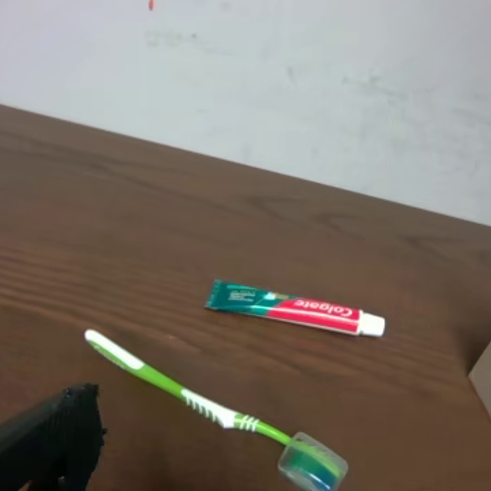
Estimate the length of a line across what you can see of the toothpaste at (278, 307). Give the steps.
True size: about 14.5 cm
Endpoints: (211, 294), (383, 328)
Size in the image = sqrt((383 - 211)^2 + (328 - 294)^2) = 175 px
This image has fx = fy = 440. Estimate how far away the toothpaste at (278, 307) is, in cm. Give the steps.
Depth = focal length * true size / size in the image = 440 * 14.5 / 175 = 36.5 cm
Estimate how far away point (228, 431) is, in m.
0.27
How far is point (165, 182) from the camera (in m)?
0.52
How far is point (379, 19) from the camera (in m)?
0.51
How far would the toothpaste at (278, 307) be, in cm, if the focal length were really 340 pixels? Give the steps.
Depth = focal length * true size / size in the image = 340 * 14.5 / 175 = 28.2 cm
